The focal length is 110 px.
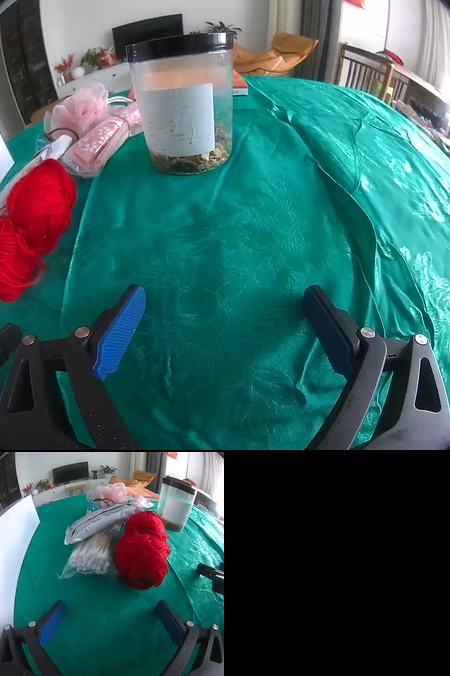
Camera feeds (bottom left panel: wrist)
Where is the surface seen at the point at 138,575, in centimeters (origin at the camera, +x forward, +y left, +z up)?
(9.0, -2.3, -1.0)

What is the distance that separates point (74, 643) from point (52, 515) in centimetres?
32.3

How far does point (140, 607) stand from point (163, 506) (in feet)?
0.681

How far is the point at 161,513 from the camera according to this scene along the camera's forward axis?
7.81 inches

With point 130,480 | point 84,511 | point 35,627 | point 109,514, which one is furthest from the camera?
point 130,480

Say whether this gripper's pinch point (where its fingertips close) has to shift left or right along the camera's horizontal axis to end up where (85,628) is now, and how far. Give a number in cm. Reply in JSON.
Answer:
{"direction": "left", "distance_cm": 2.3}

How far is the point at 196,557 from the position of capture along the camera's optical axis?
154 millimetres

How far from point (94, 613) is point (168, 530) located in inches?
8.57

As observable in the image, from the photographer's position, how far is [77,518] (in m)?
0.229

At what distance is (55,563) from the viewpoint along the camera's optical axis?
141 mm

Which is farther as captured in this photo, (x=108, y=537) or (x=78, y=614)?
(x=108, y=537)

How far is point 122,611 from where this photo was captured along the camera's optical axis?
101 millimetres

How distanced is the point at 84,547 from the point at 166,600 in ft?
0.372

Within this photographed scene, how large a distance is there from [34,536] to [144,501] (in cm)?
30.8

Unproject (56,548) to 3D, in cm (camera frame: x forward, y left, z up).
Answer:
(16.1, 9.3, 2.7)

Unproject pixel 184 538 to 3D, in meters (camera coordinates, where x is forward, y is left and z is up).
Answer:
(0.189, -0.158, 0.058)

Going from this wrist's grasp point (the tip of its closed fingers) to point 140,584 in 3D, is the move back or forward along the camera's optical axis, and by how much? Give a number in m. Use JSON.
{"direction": "back", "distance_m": 0.031}

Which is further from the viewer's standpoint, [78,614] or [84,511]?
[84,511]

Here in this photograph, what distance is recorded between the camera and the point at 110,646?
78 mm

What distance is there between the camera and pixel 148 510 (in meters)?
0.269

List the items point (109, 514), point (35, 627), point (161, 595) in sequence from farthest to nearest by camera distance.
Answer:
point (109, 514), point (161, 595), point (35, 627)

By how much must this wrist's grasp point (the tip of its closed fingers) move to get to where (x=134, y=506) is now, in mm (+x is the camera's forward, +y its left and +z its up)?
(18, -37, 133)

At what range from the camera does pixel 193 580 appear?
0.123 meters

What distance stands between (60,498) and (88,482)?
746 millimetres

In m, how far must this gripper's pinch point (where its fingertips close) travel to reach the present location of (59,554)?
0.101

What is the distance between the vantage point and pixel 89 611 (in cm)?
10.0

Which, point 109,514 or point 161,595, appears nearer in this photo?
point 161,595
